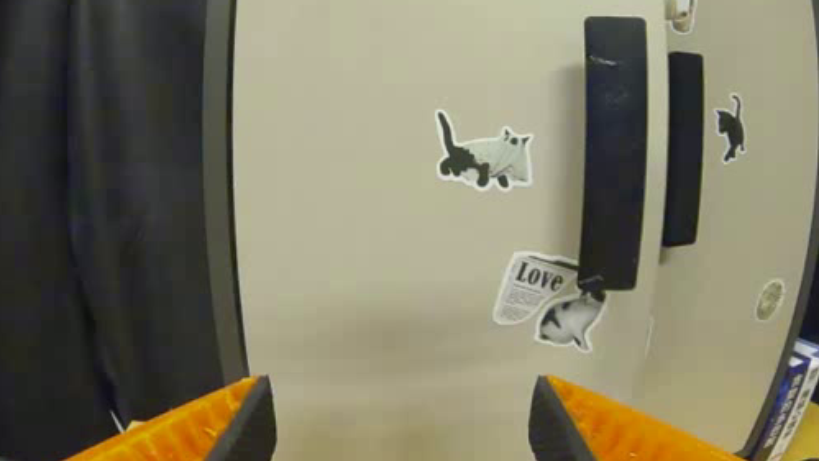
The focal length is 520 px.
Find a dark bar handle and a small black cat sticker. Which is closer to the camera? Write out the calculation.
Dark bar handle: pixel (681, 81), depth: about 31.8 cm
Small black cat sticker: pixel (484, 163), depth: about 26.4 cm
Compare the depths: 26.4 < 31.8
Closer to the camera: small black cat sticker
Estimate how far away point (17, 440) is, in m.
0.655
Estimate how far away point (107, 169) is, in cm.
74.5
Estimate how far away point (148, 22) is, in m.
0.772
